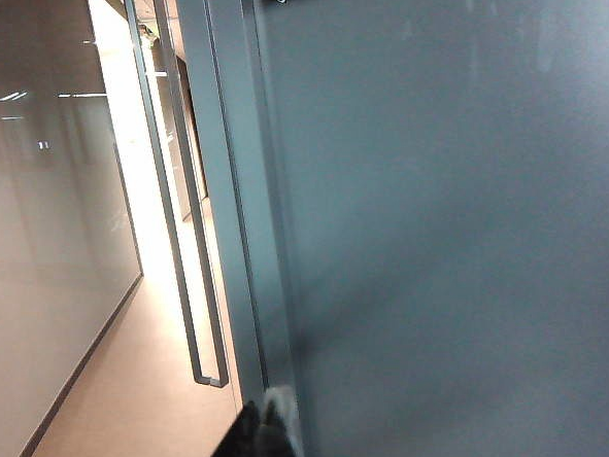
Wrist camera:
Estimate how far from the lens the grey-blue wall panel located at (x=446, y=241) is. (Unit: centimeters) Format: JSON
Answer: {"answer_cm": 26.7}
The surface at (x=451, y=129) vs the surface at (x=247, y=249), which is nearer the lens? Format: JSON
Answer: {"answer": "surface at (x=451, y=129)"}
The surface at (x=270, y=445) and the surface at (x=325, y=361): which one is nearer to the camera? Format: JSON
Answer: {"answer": "surface at (x=270, y=445)"}
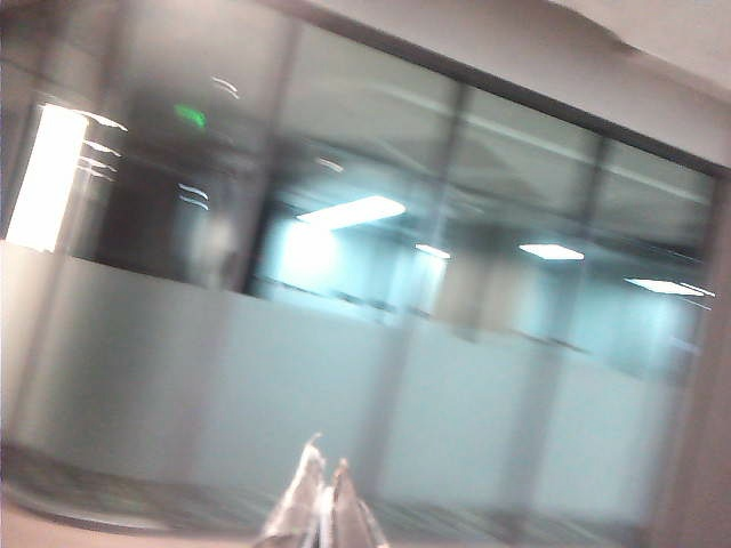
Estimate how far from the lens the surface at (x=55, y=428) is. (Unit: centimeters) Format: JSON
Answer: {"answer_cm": 234.9}
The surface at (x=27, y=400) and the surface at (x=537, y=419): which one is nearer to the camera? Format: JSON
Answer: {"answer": "surface at (x=27, y=400)"}
